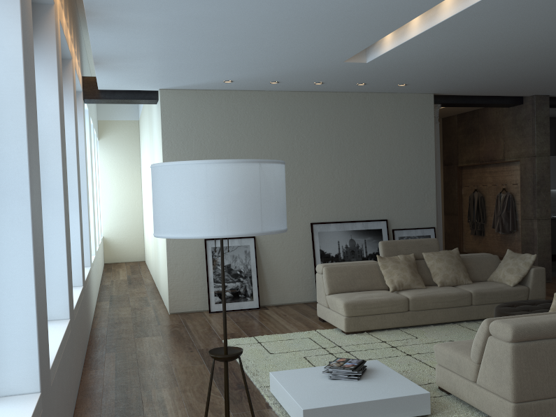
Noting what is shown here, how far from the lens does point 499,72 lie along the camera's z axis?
7.73 m

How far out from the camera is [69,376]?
438 centimetres

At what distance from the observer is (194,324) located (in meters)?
7.58

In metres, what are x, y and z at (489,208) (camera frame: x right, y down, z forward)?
(3.86, -0.01, 11.20)

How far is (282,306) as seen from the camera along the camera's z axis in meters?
8.63

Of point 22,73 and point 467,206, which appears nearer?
point 22,73

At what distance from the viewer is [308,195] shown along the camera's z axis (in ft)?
28.9

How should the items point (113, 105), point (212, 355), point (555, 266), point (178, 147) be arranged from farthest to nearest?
point (113, 105)
point (555, 266)
point (178, 147)
point (212, 355)

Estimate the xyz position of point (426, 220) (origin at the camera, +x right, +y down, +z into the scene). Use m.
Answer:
(2.24, 0.18, 9.27)

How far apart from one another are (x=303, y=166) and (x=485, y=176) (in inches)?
168

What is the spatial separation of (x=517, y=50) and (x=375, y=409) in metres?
4.35

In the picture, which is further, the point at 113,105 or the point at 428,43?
the point at 113,105

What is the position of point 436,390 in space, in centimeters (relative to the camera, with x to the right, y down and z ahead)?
(121, 139, 467)

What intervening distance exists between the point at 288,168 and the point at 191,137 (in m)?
1.41

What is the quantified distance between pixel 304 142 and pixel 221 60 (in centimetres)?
242

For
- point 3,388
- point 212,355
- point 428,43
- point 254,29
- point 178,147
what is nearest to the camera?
point 3,388

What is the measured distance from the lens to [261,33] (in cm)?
558

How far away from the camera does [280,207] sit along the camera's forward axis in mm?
3143

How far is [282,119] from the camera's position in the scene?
869 centimetres

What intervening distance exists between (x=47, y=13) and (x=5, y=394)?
2902 millimetres

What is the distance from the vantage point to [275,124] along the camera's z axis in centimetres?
867

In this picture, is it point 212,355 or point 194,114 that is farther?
point 194,114

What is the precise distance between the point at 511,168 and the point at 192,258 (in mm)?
5734
